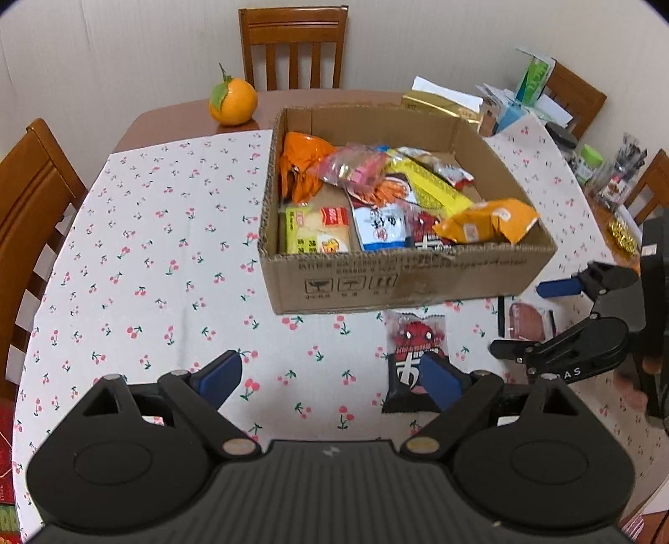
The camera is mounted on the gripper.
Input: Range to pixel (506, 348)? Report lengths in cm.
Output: The depth is 22.5 cm.
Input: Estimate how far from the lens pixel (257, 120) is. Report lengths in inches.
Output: 17.8 in.
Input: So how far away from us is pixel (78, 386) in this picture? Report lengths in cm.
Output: Roughly 20.2 cm from the viewpoint.
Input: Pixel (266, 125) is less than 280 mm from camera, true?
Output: no
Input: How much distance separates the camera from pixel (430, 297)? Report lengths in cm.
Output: It's roughly 25.9 cm from the lens.
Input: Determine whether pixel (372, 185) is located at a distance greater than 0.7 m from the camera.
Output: no
